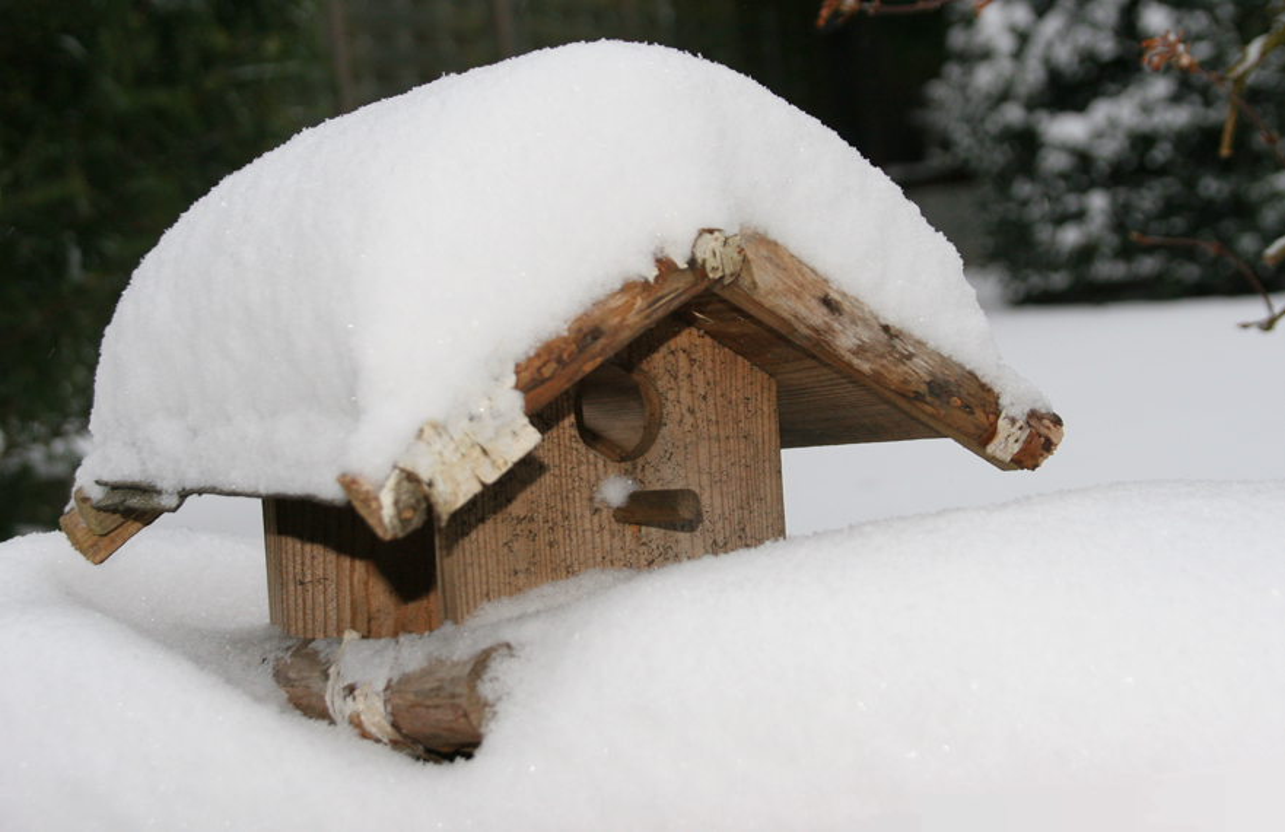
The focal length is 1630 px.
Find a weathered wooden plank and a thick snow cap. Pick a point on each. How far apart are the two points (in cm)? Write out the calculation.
Weathered wooden plank: pixel (537, 381), depth ≈ 57.8 cm
Thick snow cap: pixel (479, 262), depth ≈ 57.8 cm
Difference across the image ≈ 4.7 cm
Depth difference = 57.8 − 57.8 = 0.0 cm
Straight-line distance = √(difference across the image² + depth difference²) = √(4.7² + 0.0²) = 4.7 cm
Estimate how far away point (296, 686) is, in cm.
70.6
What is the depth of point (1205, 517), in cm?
67.9
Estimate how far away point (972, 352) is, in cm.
69.7
